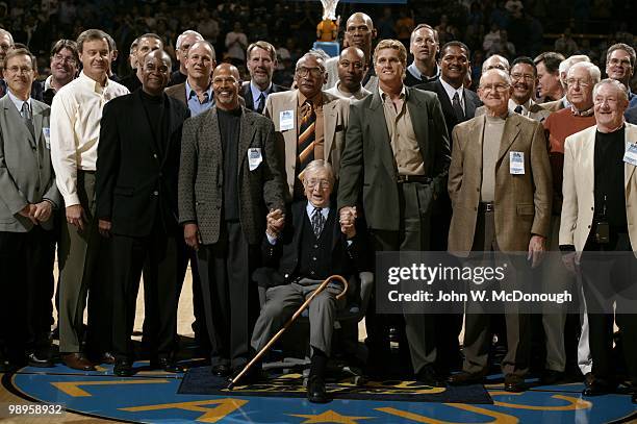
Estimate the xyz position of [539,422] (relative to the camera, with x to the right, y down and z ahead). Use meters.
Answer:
(1.03, 0.98, 4.89)

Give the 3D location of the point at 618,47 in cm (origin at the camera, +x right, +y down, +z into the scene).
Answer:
(182, -100, 636)

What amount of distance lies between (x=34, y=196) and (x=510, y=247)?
8.44 feet

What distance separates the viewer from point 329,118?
5.71 meters

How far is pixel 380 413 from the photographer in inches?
196

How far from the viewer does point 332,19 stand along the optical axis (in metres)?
10.6

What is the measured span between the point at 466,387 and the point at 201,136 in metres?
1.93

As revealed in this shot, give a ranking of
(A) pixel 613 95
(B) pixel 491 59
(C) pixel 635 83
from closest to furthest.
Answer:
(A) pixel 613 95 → (B) pixel 491 59 → (C) pixel 635 83

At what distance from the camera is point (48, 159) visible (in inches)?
228

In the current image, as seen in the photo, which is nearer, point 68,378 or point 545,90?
point 68,378

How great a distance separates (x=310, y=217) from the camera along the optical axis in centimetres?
556

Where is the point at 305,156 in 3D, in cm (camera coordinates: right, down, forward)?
(-7, -30, 571)

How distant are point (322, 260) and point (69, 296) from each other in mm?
1470

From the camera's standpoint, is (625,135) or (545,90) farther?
(545,90)

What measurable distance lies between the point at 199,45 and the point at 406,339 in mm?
2030

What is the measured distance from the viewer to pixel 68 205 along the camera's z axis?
5.68 m

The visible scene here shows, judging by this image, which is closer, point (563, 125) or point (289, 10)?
point (563, 125)

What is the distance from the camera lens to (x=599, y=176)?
17.5ft

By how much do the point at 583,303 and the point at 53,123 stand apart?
9.90 feet

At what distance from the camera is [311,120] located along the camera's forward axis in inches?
226

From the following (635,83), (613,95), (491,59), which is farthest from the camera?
(635,83)

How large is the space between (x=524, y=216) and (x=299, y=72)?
1446 mm

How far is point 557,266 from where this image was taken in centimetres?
560
